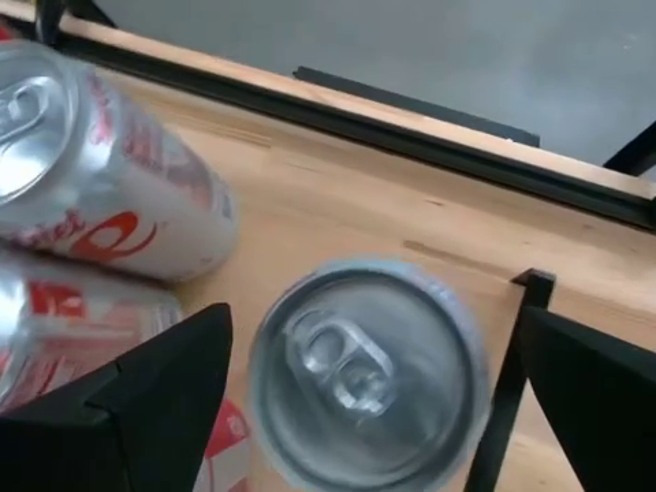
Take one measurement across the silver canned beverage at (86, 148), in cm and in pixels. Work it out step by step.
Physical size ≈ 5.6 cm
Opposite edges: (44, 248), (112, 88)
Size in pixels = √((112 − 44)² + (248 − 88)²) = 174 px
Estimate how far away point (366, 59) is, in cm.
135.9
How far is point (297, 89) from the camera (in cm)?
40.6
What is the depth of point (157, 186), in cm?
15.9
